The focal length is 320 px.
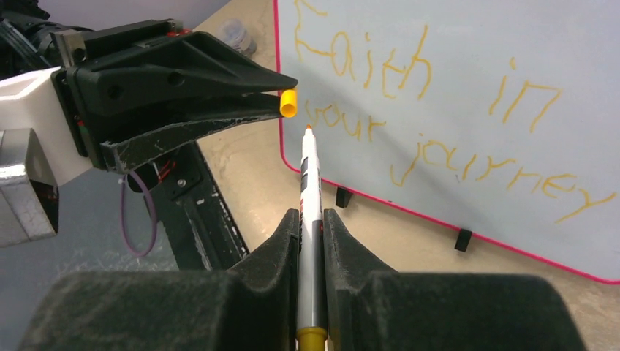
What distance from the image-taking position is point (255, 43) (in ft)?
2.03

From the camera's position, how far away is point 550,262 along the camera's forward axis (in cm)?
34.1

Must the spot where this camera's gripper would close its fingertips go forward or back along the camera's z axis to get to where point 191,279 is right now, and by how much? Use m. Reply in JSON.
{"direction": "back", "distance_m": 0.116}

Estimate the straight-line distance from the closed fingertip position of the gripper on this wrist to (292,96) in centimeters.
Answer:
9.6

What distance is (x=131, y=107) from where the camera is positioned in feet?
0.55

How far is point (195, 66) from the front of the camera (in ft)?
0.68

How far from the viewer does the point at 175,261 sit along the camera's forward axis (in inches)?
19.97

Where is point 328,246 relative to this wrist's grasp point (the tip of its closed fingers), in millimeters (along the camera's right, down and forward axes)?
(6, 5, -52)

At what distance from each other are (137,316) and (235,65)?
21.4 centimetres

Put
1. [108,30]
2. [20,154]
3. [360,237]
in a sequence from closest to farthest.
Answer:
1. [20,154]
2. [108,30]
3. [360,237]

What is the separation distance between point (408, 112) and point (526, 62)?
0.362ft

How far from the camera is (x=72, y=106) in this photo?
16.6 cm

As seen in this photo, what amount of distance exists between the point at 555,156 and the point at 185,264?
49.7 centimetres

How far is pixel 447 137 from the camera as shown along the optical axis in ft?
1.08

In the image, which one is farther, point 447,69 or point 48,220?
point 447,69

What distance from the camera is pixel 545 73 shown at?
0.26m

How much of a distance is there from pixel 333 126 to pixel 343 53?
0.09m

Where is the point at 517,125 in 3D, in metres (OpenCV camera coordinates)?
(0.185, -0.051, 0.288)

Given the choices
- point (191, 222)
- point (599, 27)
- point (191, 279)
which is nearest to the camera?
point (191, 279)

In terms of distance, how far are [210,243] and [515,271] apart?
0.42m

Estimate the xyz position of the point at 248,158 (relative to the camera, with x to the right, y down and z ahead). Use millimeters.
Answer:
(-112, -38, 537)

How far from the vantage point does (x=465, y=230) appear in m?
0.37

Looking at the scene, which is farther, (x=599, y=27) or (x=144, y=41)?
(x=599, y=27)

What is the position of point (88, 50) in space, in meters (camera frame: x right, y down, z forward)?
(-0.119, -0.068, 0.164)

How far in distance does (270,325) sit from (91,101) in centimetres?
16.2

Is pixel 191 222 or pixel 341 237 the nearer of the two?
pixel 341 237

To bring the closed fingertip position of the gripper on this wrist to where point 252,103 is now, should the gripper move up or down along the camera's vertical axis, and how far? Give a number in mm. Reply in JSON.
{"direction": "up", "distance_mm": 69}
